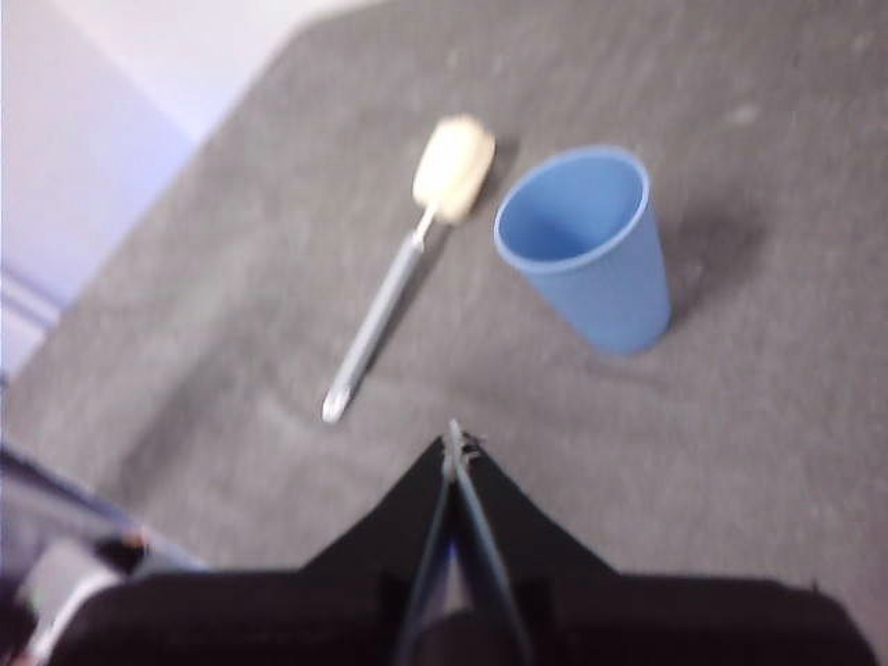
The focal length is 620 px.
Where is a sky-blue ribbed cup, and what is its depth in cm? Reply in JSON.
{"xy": [575, 228], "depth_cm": 38.3}
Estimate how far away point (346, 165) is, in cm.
67.9
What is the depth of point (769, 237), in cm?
38.1
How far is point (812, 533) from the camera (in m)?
0.287
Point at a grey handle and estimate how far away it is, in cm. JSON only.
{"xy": [358, 354], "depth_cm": 49.0}
